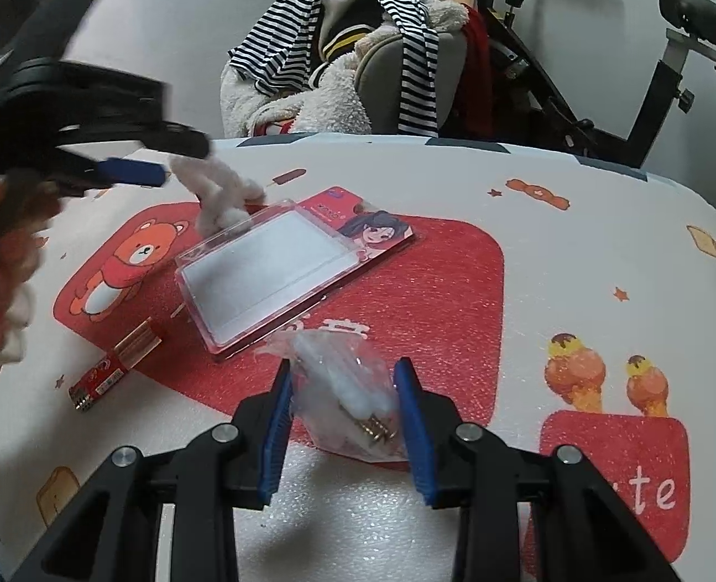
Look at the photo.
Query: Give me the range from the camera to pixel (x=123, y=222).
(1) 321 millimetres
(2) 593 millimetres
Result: (1)
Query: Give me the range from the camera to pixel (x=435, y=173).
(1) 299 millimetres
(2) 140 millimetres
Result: (1)
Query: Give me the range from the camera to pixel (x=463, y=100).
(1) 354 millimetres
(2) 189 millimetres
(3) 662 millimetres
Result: (3)
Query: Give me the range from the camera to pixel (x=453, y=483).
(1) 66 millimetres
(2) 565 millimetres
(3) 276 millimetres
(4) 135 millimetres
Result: (1)
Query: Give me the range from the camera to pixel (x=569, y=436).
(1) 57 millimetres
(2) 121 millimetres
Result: (2)
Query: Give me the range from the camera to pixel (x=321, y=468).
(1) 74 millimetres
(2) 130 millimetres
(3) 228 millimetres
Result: (2)
